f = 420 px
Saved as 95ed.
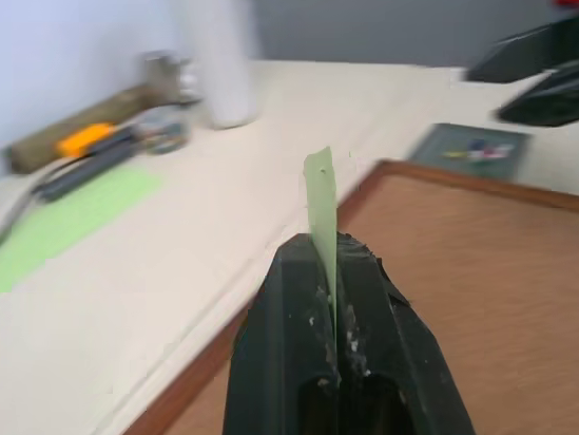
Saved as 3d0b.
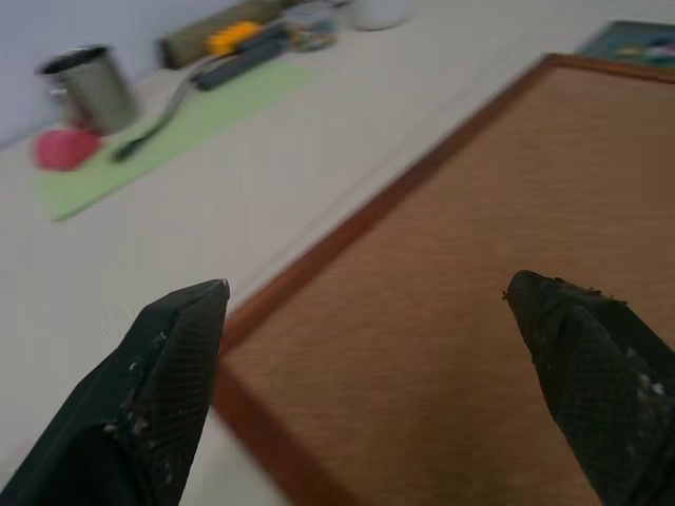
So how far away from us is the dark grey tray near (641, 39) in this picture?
38.8 cm
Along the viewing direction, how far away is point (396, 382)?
18.6 cm
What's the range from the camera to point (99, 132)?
43.9 cm
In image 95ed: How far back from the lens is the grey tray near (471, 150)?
39.9 cm
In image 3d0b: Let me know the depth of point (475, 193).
26.5 cm
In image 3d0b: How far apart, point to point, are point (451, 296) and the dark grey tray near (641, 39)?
36.6 cm
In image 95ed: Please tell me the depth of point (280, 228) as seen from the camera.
34.7 cm
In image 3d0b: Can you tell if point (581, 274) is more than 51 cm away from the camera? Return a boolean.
False
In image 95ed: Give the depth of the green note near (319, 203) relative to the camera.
9.0 cm
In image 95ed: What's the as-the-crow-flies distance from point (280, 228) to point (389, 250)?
9.5 cm
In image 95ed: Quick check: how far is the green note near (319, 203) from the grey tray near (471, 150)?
35.7 cm
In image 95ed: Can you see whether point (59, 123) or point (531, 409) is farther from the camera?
Point (59, 123)
